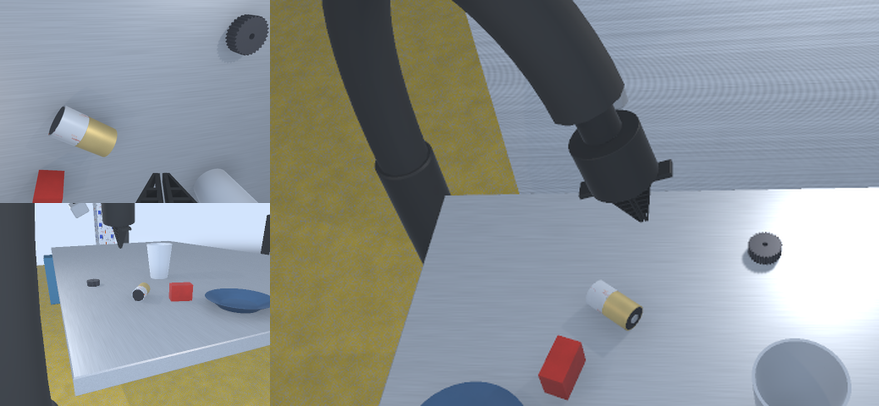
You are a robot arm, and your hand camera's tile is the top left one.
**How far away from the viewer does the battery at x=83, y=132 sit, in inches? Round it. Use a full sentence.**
The z-distance from the camera to the battery at x=83, y=132 is 8 inches.

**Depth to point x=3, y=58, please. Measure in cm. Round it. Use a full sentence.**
The estimated depth of point x=3, y=58 from the camera is 18 centimetres.

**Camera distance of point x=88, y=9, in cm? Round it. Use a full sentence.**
The camera sees point x=88, y=9 at a depth of 18 centimetres.

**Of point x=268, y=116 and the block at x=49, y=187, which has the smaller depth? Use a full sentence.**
In the comparison between point x=268, y=116 and the block at x=49, y=187, the closer to the camera is the block at x=49, y=187.

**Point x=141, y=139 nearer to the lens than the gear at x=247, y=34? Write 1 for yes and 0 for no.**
0

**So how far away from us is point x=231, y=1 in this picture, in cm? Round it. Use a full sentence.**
The depth of point x=231, y=1 is 21 centimetres.

